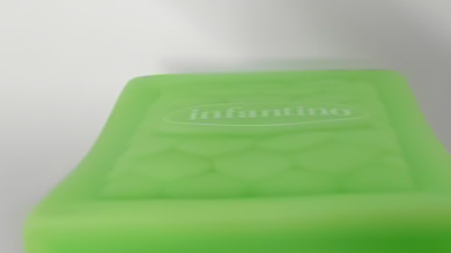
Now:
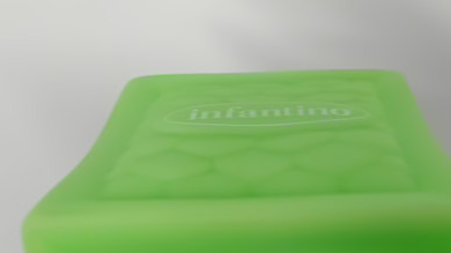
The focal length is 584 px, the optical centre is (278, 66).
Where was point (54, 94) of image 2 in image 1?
out of view
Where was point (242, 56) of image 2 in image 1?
hidden
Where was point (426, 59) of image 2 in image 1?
out of view
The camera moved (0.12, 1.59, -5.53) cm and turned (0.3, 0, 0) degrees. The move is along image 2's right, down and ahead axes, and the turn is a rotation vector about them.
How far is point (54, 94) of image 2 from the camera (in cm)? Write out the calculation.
Same point in image 1: out of view, so can't triangulate
Estimated depth ~ 19.1 cm
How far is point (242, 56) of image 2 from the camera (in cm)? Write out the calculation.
Same point in image 1: hidden, so can't triangulate
Estimated depth ~ 18.8 cm
